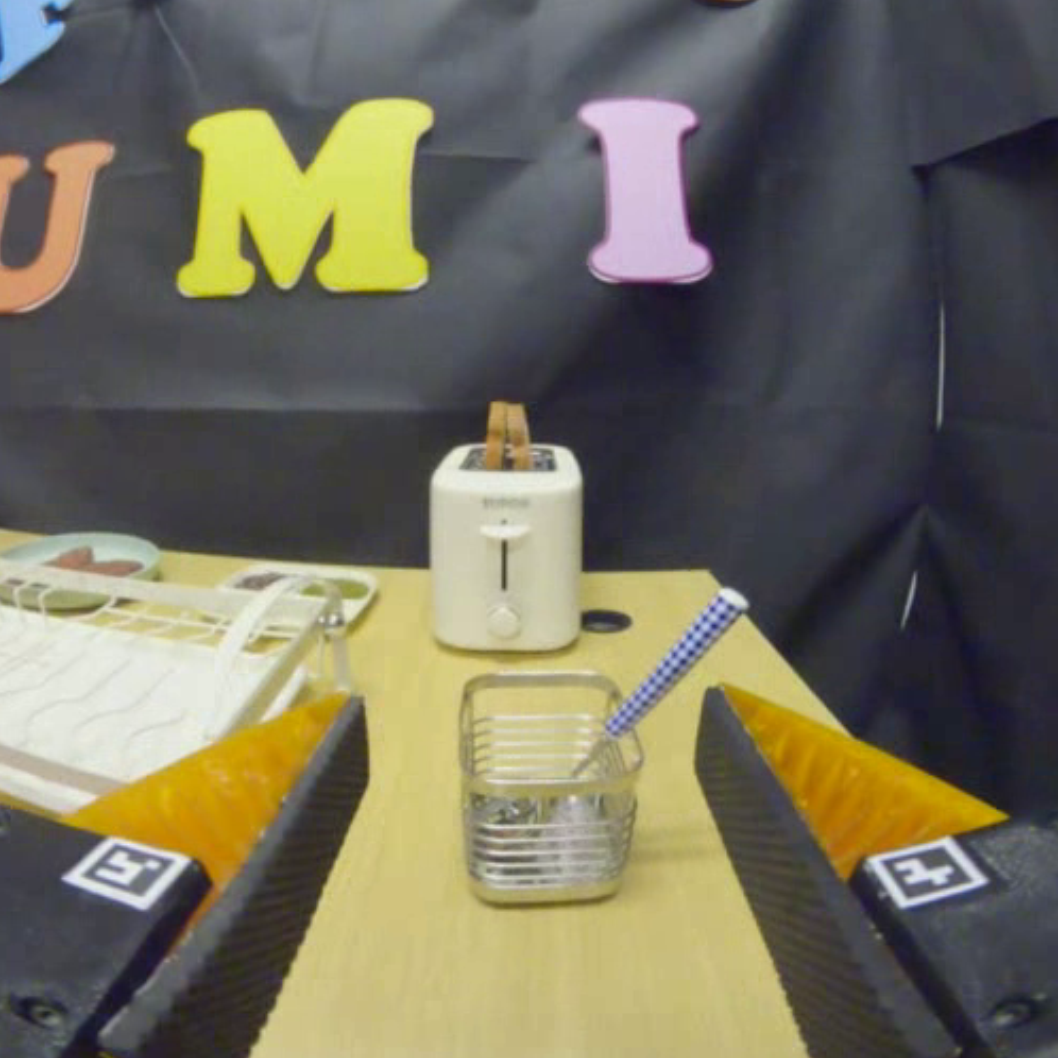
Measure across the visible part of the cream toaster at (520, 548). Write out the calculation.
Actual span: about 12.3 cm
Opposite edges: (430, 548), (581, 548)
Span in pixels = 581 - 430 = 151 px
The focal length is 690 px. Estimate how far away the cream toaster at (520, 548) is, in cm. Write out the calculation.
Distance = focal length * actual span / span in pixels = 690 * 12.3 / 151 = 56.2 cm
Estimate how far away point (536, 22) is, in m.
0.847
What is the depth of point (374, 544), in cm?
88.5
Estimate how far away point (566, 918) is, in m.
0.233
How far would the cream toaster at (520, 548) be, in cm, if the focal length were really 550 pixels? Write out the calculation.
Distance = focal length * actual span / span in pixels = 550 * 12.3 / 151 = 44.8 cm
